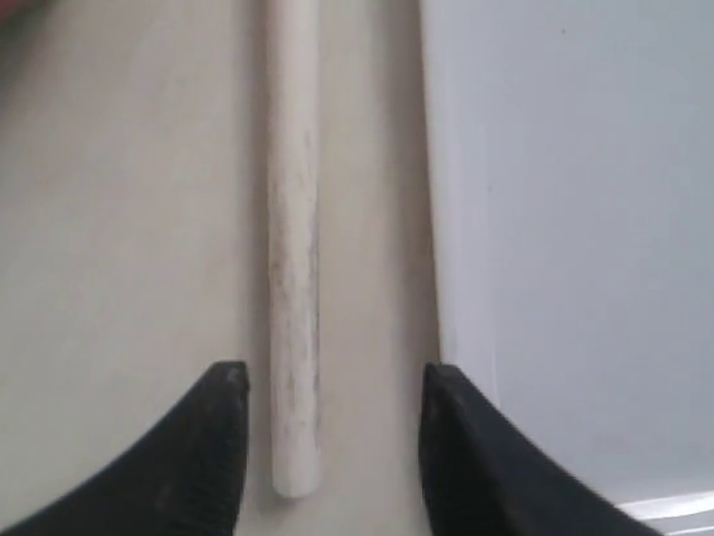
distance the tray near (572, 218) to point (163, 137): 4.9 inches
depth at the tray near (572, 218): 7.7 inches
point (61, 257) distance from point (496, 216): 5.0 inches
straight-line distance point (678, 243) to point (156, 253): 6.2 inches
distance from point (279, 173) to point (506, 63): 2.9 inches
